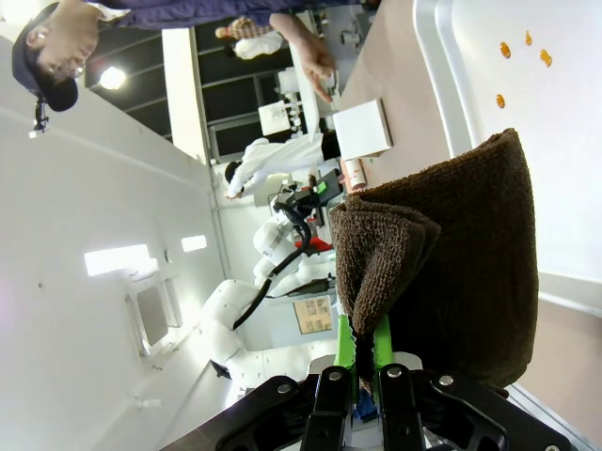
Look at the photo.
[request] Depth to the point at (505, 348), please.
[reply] Around 0.13 metres
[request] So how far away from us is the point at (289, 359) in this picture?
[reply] Around 0.90 metres
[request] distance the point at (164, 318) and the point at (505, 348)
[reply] Around 3.45 metres
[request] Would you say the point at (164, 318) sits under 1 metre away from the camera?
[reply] Nope
